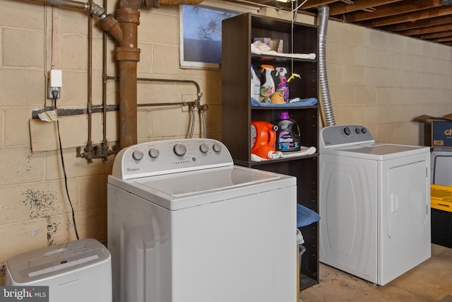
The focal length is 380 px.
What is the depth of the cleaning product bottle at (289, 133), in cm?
251.2
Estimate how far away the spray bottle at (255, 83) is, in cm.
245.1
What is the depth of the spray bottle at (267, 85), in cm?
252.9
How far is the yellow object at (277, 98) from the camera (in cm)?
245.7
